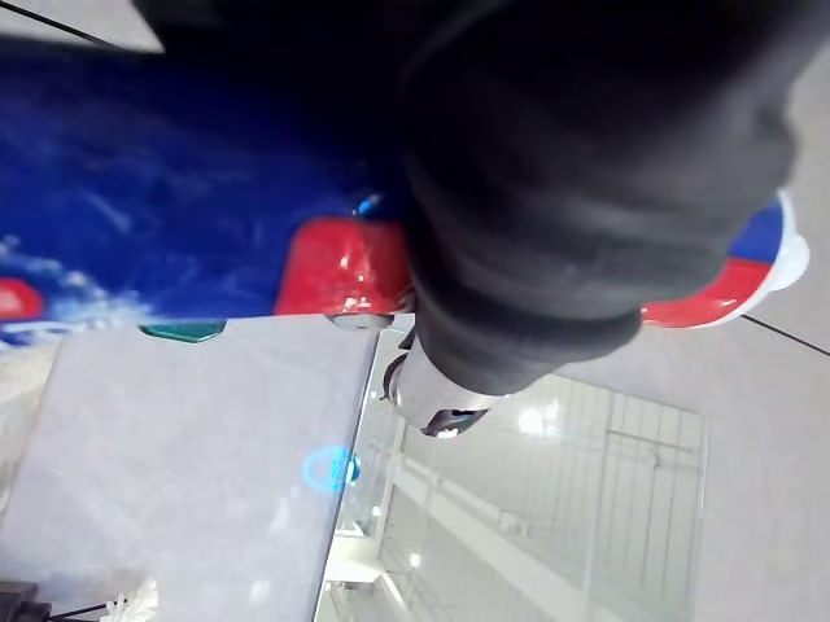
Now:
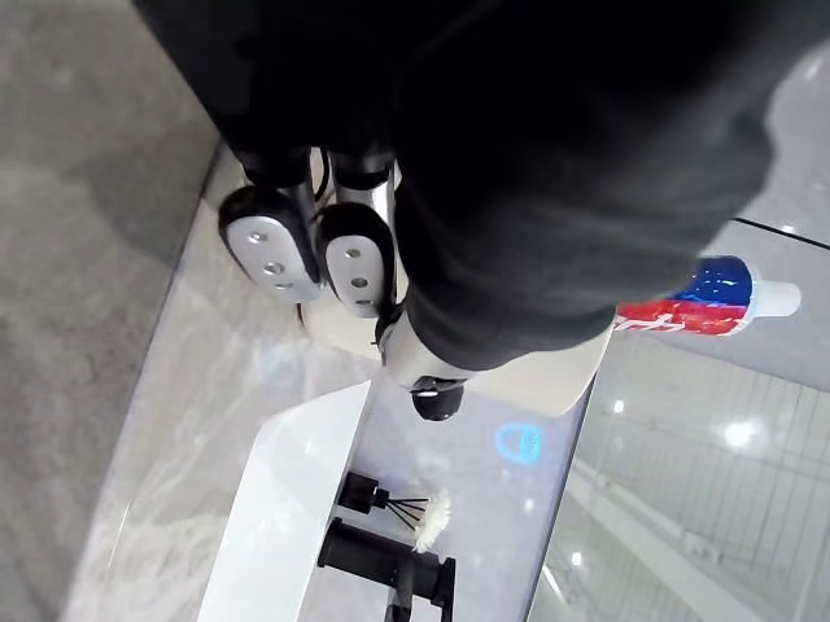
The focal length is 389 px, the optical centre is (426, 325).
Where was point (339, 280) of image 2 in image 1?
moved
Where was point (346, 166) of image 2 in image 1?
moved
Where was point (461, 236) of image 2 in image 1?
on the gripper
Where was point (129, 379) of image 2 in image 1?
out of view
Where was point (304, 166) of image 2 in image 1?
moved
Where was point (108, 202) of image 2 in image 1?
out of view
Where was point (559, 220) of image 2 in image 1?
on the gripper
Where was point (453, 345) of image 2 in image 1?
on the gripper
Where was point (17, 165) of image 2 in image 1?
out of view
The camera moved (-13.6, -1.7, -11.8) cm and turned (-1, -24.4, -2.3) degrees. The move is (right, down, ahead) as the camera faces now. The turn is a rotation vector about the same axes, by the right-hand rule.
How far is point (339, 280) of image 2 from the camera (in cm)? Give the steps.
Match in image 1: it moved, so can't triangulate
Depth: about 10.5 cm
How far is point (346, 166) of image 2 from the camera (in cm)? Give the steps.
Match in image 1: it moved, so can't triangulate
Depth: about 8.8 cm
